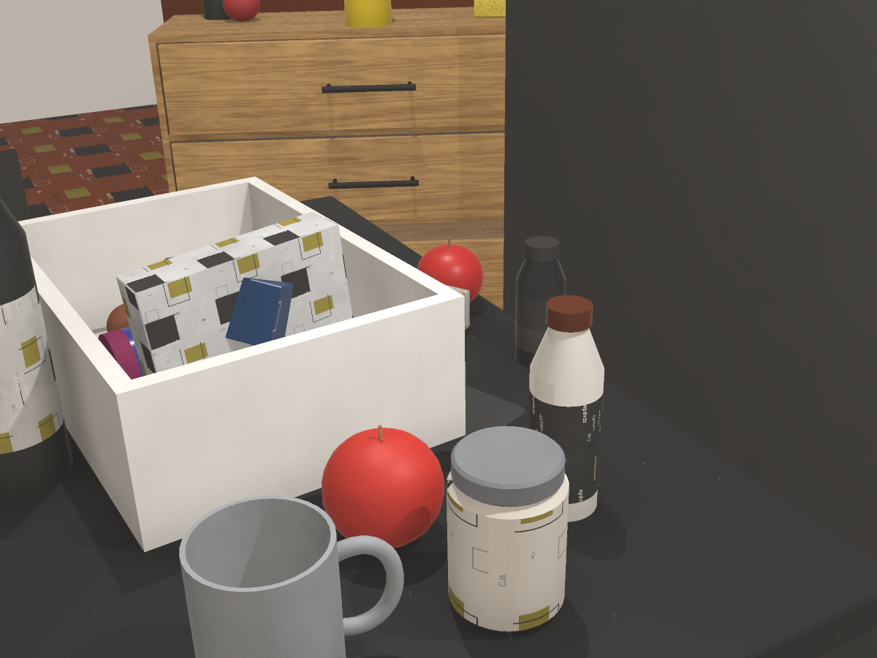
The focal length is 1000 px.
- more remote of the box seen at (209, 283) and the bottle seen at (535, 293): bottle
- the point at (302, 302) rearward offset from the jar seen at (507, 528) (centimetres): 21.5
- est. distance the box seen at (209, 283) to the jar seen at (507, 528) (centimetres): 29.8
- distance between the bottle seen at (535, 293) and the point at (398, 104) (centimetres): 95.4
